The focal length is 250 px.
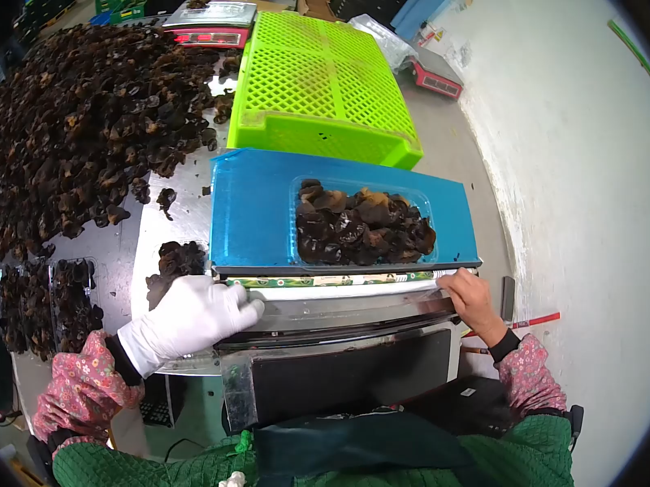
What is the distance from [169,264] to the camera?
378 mm

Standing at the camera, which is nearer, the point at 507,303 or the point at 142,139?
the point at 142,139

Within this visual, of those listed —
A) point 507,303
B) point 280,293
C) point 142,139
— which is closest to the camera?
point 280,293

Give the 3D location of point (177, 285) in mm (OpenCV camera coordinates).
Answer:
(-149, 43, 220)

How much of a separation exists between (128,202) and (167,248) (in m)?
0.154

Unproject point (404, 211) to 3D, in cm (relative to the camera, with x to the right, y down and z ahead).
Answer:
(11.6, -4.7, 35.1)

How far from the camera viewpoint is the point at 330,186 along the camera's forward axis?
34.6 cm

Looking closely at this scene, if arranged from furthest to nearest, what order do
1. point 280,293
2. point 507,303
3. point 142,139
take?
point 507,303 → point 142,139 → point 280,293

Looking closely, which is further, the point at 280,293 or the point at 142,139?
the point at 142,139

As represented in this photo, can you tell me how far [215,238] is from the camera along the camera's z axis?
0.297 m

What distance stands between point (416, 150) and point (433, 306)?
12.10 inches

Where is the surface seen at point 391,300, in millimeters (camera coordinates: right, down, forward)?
(106, 91, 381)

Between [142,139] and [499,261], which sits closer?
[142,139]

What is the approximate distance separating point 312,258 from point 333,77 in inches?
15.57

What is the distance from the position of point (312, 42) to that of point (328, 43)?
0.046m

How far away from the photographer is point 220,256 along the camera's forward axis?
29.3 cm

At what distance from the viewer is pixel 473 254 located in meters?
0.451

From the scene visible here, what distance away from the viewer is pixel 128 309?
1.157 feet

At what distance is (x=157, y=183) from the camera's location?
1.415 ft

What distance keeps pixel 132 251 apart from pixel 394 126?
0.586m

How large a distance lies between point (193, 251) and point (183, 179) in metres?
0.180

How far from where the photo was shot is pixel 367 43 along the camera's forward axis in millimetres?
558

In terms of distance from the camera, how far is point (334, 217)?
324 mm
